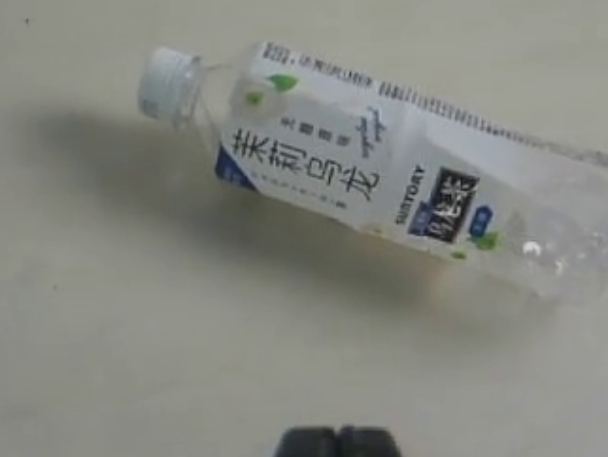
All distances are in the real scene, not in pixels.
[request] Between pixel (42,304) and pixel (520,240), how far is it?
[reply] 0.188 m
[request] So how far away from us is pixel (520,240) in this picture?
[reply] 0.371 m
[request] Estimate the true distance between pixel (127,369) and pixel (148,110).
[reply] 0.112 m
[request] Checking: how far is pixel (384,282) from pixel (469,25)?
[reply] 0.198 m
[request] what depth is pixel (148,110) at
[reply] 0.394 m
